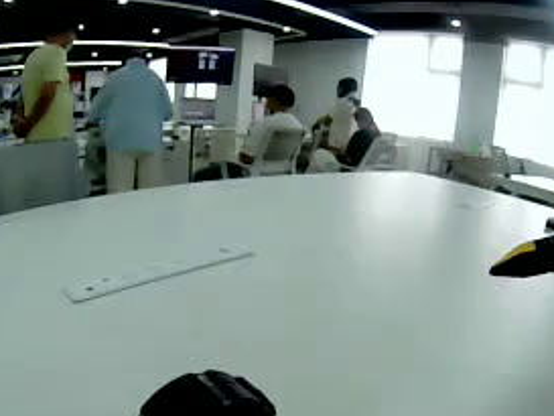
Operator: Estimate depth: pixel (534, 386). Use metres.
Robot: about 0.332 m
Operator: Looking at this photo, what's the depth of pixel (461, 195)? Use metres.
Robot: about 1.302 m
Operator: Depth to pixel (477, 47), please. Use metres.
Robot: about 4.844 m
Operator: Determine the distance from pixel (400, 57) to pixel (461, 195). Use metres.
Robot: about 5.000 m
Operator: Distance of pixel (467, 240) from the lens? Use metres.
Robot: about 0.806 m
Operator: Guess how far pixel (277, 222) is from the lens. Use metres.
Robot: about 0.842 m
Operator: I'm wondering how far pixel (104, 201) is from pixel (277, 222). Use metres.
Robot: about 0.458 m
